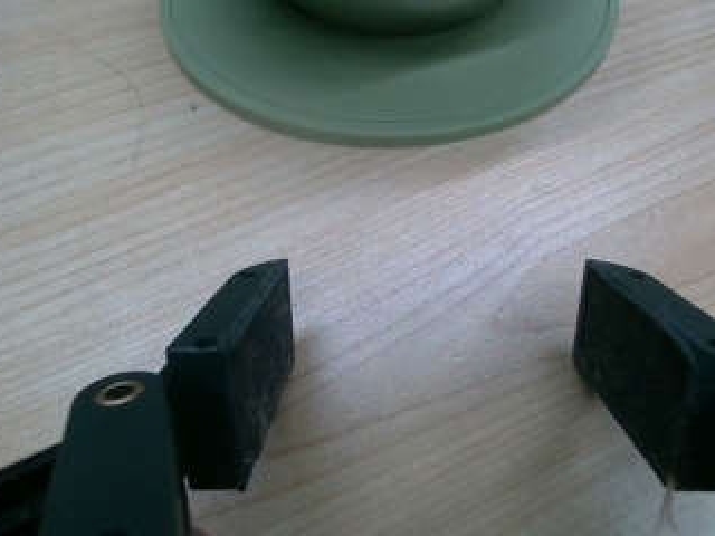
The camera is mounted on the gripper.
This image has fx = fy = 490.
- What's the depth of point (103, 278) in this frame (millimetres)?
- about 121 mm
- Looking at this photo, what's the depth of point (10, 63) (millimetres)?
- about 164 mm
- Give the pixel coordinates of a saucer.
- (387, 72)
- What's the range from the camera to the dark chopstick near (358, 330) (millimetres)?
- not in the image
